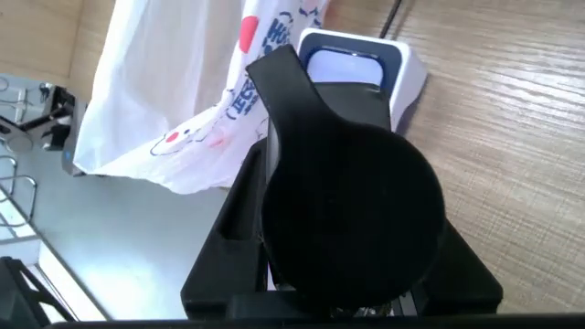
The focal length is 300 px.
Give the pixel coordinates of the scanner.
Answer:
(359, 67)

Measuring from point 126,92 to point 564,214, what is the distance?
0.38 metres

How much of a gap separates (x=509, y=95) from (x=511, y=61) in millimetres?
24

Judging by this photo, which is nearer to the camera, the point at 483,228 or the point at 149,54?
the point at 483,228

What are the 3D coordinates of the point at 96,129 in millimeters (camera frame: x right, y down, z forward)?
(-197, -34, 301)

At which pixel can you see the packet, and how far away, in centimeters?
(178,96), 35.4 centimeters

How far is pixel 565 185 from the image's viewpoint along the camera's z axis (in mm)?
188

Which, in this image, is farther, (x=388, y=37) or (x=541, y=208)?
(x=388, y=37)

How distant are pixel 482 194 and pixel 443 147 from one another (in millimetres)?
42

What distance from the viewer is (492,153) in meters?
0.21

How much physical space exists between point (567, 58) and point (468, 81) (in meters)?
0.06

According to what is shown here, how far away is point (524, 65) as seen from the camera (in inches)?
8.05

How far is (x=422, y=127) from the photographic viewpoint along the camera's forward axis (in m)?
0.23

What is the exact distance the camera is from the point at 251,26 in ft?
0.77

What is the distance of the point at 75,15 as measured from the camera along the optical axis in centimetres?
56.3

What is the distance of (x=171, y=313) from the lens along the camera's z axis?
137.2 cm

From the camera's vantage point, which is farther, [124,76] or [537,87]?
[124,76]

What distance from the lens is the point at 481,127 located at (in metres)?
0.21

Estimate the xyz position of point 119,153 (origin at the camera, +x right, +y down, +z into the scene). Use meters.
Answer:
(-0.185, -0.010, 0.321)
